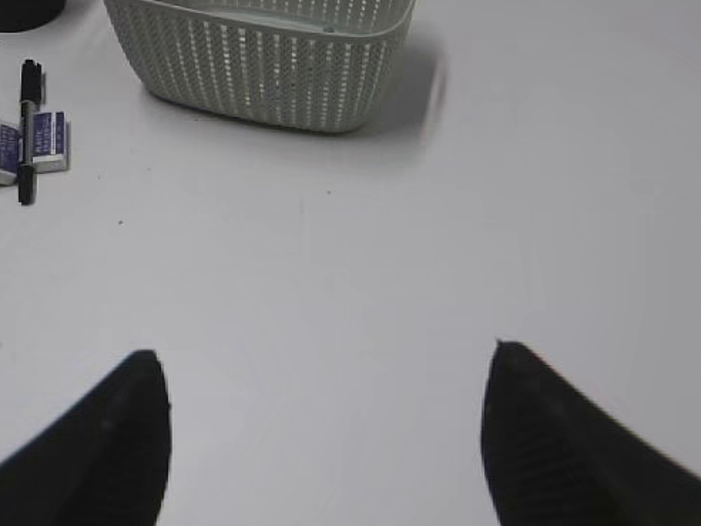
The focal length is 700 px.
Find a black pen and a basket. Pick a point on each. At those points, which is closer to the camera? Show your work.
Black pen: at (24, 127), depth ≈ 47.2 cm
Basket: at (264, 27), depth ≈ 41.6 cm
Compare the depths: 41.6 < 47.2
Answer: basket
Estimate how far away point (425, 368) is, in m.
0.377
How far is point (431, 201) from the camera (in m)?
0.455
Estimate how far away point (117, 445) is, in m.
0.093
